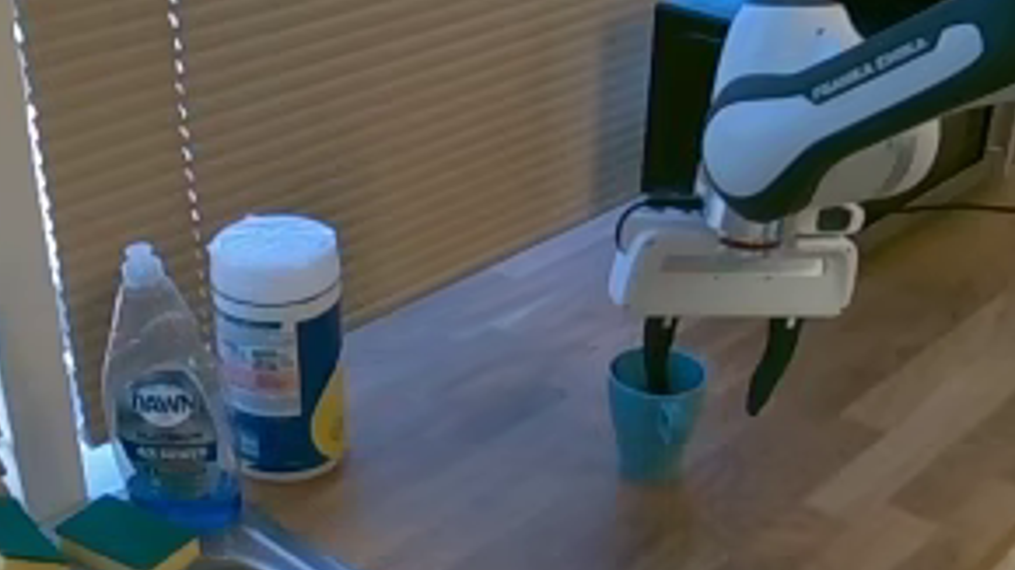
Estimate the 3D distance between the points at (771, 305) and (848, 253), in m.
0.07
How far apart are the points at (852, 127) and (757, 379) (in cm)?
35.4
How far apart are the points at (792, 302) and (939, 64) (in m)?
0.34
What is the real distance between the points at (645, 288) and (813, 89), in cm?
25.8
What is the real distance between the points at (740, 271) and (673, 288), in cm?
5.5
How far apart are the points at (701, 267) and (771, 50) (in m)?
0.18
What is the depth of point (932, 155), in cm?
98.0
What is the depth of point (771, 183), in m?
0.92
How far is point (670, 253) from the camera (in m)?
1.10
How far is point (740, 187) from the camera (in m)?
0.94
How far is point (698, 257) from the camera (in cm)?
110.6
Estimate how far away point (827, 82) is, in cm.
87.8
